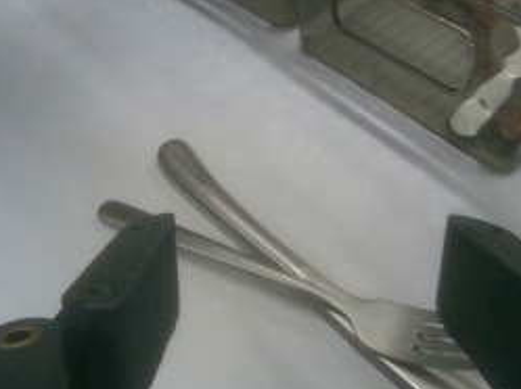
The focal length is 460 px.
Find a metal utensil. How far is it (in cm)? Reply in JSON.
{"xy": [398, 329], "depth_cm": 17.7}
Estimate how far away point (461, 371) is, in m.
0.17
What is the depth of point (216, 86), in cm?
27.5
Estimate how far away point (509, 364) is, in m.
0.08
